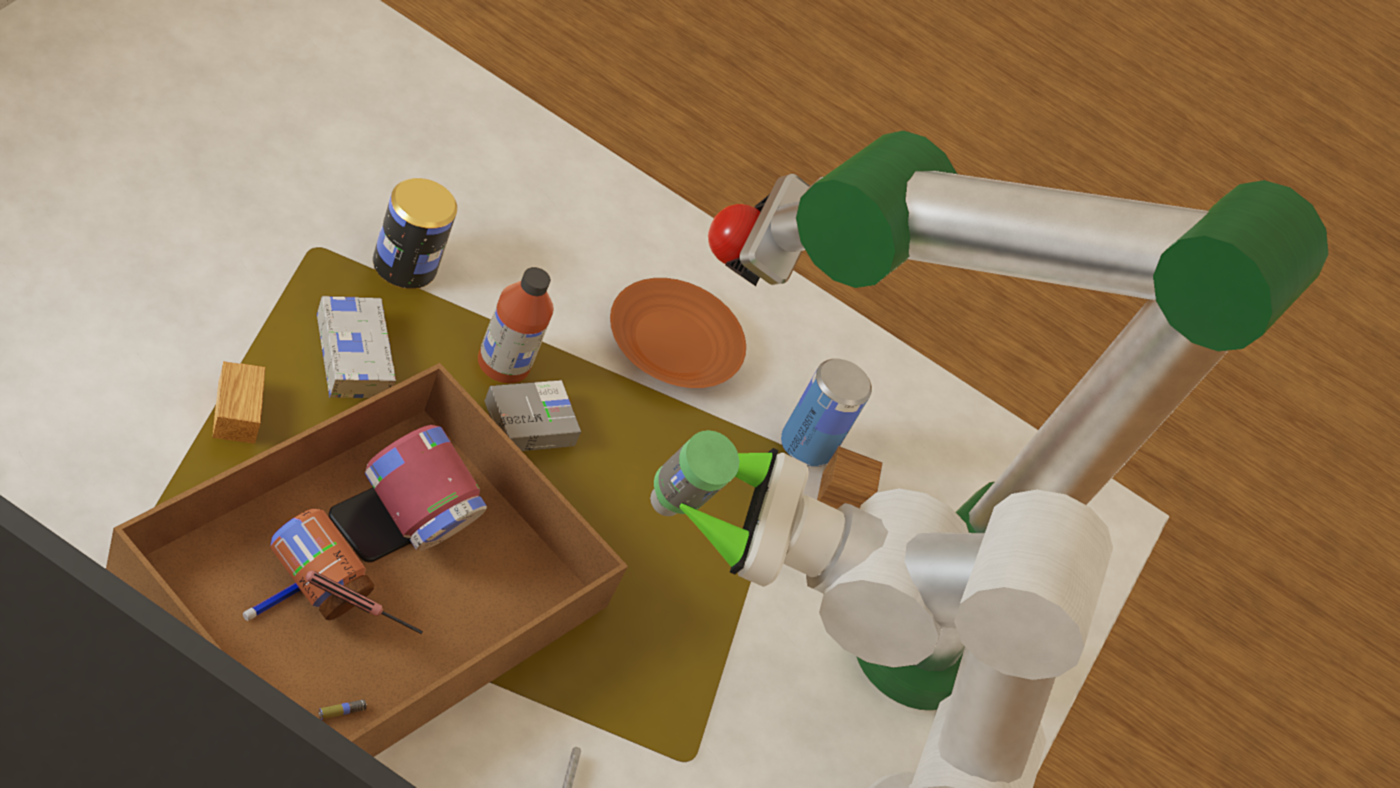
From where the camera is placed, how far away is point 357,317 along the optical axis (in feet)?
7.273

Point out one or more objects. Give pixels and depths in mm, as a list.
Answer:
- box (534, 414): 2218 mm
- cube (849, 479): 2270 mm

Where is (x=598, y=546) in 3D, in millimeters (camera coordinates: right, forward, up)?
(-102, 2081, -154)

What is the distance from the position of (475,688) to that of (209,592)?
0.271m

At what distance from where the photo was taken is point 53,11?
7.894 ft

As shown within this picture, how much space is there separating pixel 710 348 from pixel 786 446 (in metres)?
0.157

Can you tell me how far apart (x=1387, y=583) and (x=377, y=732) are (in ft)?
7.554

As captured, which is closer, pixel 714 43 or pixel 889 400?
pixel 889 400

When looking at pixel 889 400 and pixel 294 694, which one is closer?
pixel 294 694

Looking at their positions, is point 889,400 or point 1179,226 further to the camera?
point 889,400

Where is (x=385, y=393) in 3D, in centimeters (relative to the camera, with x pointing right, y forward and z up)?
(-32.2, 210.8, 0.1)

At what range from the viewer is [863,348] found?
8.150 feet

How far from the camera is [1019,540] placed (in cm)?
171.5

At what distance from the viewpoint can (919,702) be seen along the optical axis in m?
2.154

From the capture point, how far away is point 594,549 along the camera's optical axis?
208.8cm

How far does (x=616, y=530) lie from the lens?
218.9cm

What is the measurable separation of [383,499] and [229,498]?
149 mm

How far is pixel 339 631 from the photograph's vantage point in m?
2.000
